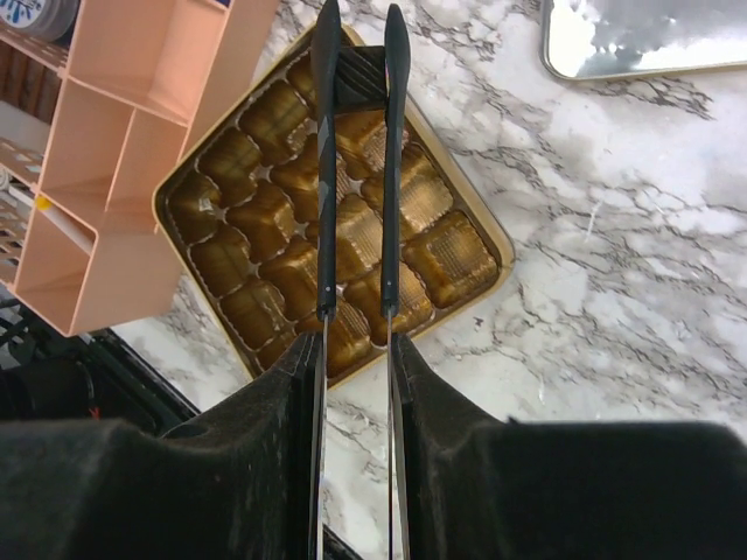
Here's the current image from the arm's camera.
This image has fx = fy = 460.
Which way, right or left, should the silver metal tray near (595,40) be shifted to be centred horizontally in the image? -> left
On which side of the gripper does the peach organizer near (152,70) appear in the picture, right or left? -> left
